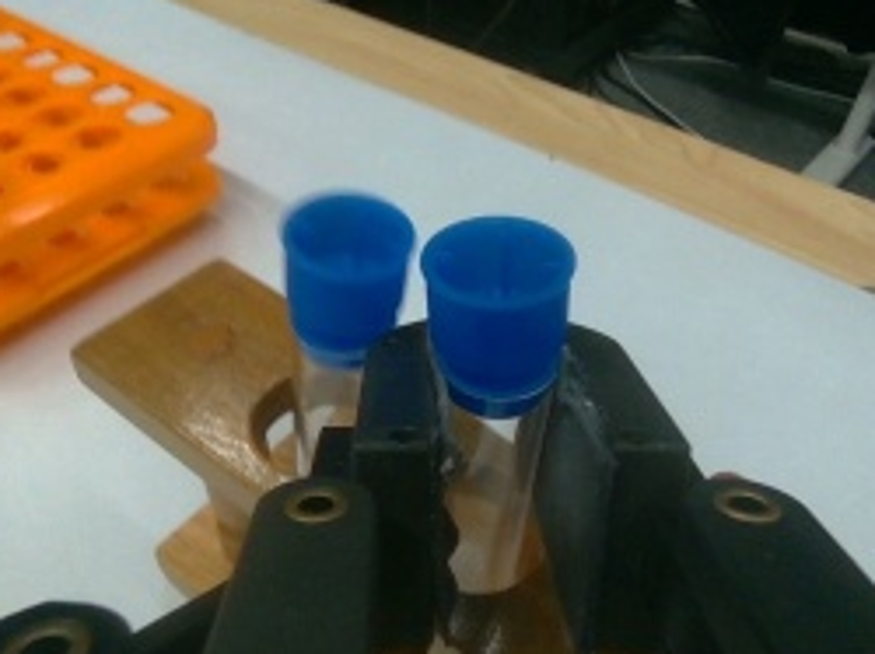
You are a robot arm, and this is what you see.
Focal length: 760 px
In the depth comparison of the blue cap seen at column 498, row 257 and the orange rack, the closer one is the blue cap.
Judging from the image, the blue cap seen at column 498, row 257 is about two centimetres long.
